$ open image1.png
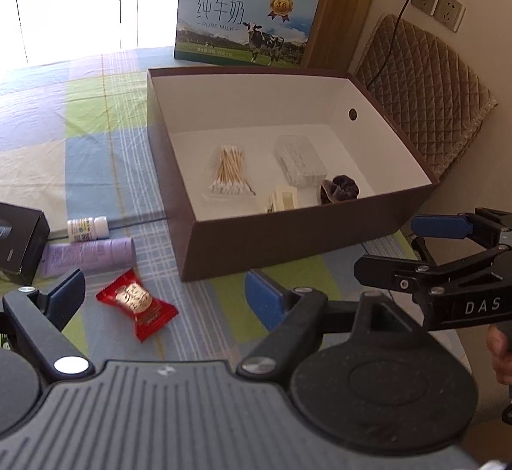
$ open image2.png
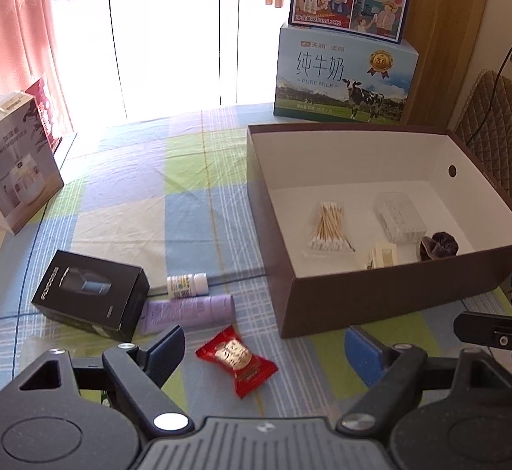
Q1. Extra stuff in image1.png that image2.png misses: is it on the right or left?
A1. Right.

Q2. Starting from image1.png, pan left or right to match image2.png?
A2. Left.

